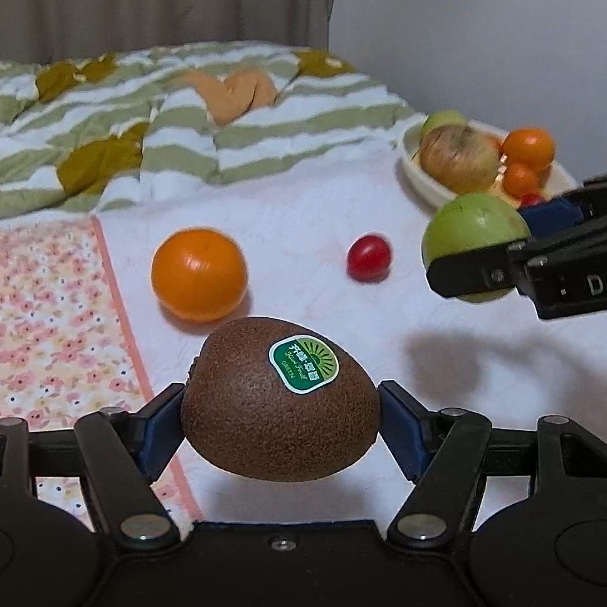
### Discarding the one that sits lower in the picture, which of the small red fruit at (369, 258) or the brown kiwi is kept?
The small red fruit

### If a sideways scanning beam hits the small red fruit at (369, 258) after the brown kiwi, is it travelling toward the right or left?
Right

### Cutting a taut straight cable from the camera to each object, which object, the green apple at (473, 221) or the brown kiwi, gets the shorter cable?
The brown kiwi

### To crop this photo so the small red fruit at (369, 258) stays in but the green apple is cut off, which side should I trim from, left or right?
Right

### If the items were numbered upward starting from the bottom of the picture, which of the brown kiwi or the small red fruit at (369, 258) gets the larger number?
The small red fruit

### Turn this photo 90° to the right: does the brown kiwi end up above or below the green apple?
Above

